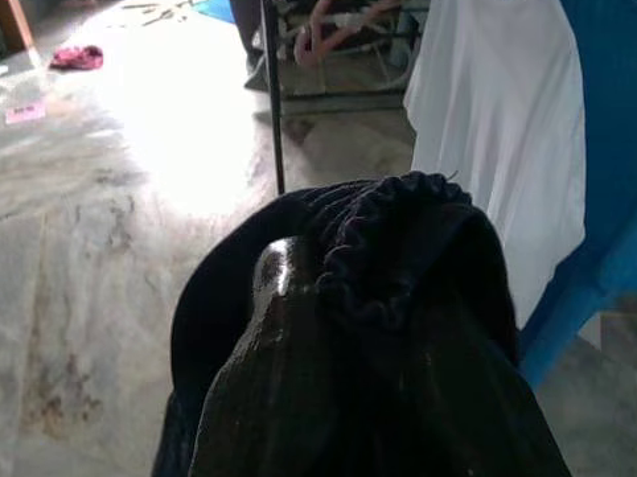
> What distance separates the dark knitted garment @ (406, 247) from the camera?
2.8 inches
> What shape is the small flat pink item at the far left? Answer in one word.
Rectangular
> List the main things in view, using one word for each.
Gripper, garment, cloth, tag
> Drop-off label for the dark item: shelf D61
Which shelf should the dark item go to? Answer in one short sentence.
It should go to shelf D61.
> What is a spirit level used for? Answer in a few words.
Checking if a surface is level
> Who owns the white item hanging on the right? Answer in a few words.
Can't tell from the photo
